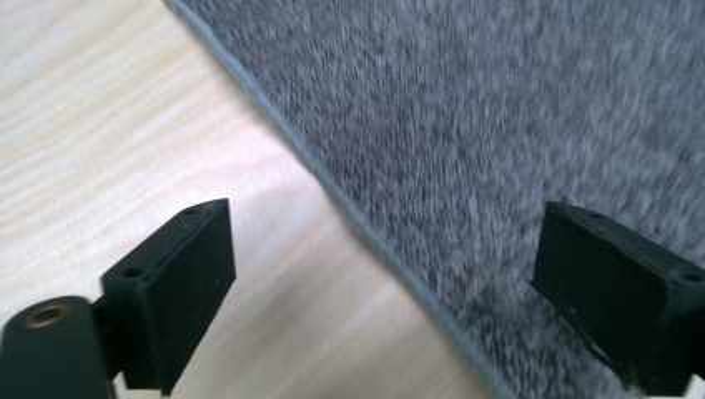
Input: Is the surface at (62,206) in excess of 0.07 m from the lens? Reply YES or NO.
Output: YES.
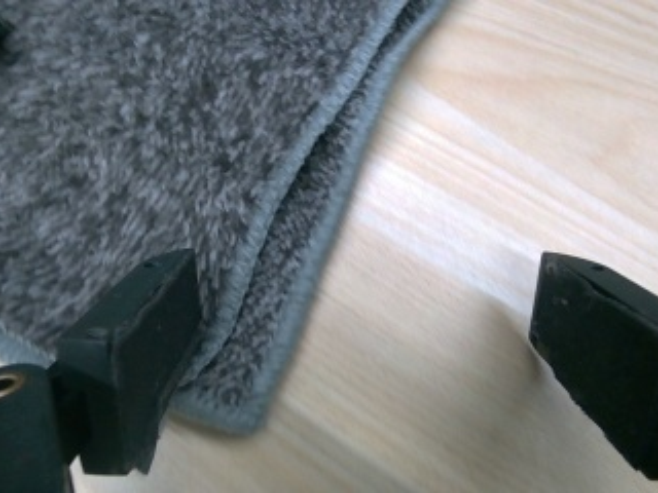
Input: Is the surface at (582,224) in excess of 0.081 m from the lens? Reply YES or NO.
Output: YES.
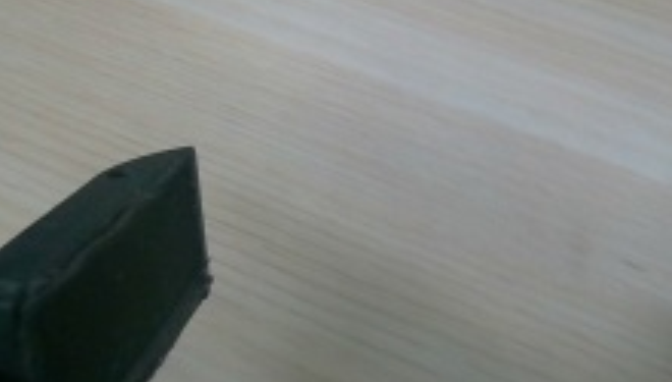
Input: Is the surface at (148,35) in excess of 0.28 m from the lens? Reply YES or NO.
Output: NO.
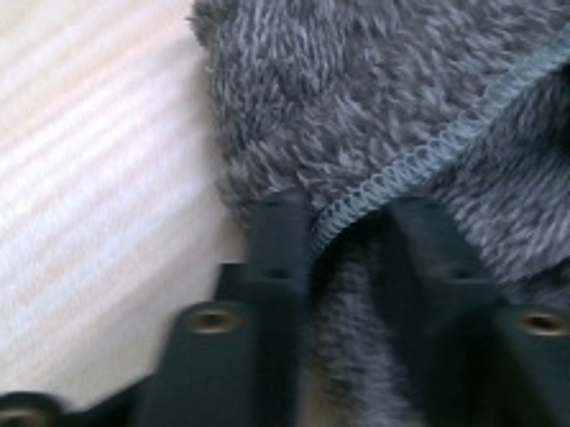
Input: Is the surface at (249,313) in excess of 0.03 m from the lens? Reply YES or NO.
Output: YES.
